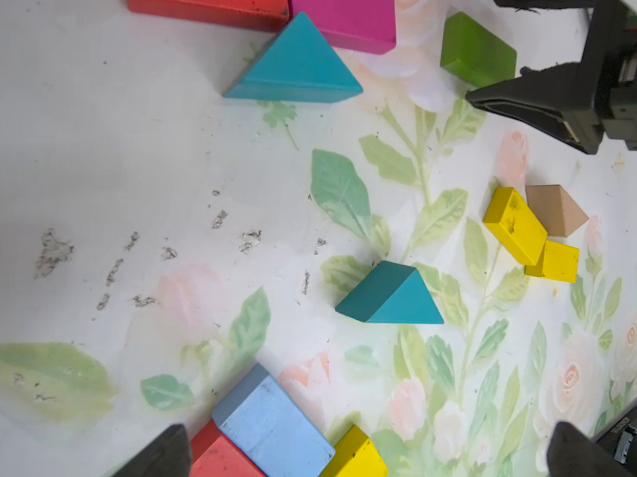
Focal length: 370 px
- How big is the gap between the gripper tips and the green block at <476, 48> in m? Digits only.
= 0.229
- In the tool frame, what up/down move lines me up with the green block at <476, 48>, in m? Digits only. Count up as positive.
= 0.085
